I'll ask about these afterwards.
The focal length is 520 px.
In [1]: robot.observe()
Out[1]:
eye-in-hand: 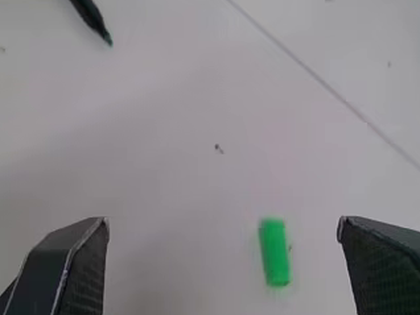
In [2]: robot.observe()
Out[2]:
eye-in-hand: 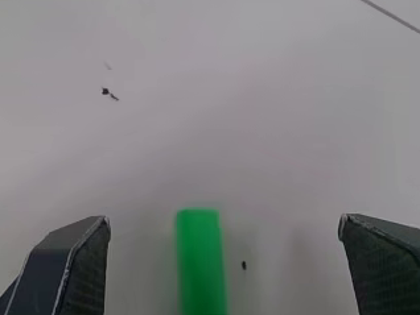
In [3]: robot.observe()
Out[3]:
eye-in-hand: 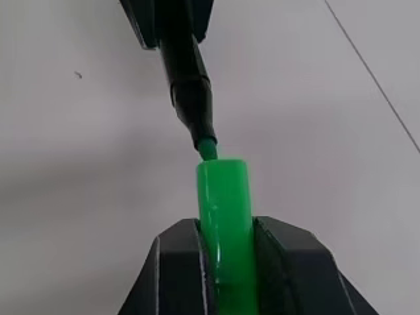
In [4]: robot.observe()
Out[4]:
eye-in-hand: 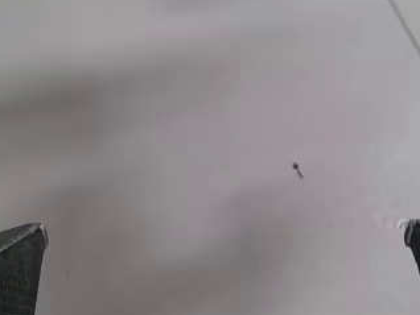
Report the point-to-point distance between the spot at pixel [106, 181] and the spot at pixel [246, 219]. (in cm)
~4.9 cm
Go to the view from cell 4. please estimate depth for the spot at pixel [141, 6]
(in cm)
The spot at pixel [141, 6] sits about 19.5 cm away.
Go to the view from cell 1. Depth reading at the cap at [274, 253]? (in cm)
Maybe 22.2 cm.
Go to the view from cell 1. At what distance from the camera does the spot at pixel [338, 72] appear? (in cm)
Looks like 33.8 cm.
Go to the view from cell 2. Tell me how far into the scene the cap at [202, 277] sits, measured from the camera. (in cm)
10.6 cm from the camera.
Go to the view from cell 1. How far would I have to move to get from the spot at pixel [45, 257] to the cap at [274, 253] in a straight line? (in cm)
Just about 16.0 cm.
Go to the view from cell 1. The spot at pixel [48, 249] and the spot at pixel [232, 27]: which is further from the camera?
It's the spot at pixel [232, 27].
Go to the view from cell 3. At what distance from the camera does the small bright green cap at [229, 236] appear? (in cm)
Roughly 9.4 cm from the viewpoint.
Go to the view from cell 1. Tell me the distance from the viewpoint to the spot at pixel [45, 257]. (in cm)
About 7.2 cm.
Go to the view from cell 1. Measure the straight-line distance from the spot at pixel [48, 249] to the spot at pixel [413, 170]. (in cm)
Around 27.3 cm, point to point.
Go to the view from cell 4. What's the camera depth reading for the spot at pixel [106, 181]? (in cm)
It's about 16.2 cm away.
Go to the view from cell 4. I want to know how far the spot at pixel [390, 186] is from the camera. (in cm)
Depth: 21.3 cm.
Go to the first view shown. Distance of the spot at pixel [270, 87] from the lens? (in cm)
Depth: 30.3 cm.
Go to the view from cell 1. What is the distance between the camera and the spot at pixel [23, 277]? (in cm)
Close to 6.9 cm.
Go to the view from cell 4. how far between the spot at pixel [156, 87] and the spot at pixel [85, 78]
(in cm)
Around 2.5 cm.
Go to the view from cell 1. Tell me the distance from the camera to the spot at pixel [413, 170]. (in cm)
Roughly 30.9 cm from the viewpoint.
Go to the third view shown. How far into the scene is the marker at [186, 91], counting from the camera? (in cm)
About 12.8 cm from the camera.
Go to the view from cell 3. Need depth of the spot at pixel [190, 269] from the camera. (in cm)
7.4 cm.
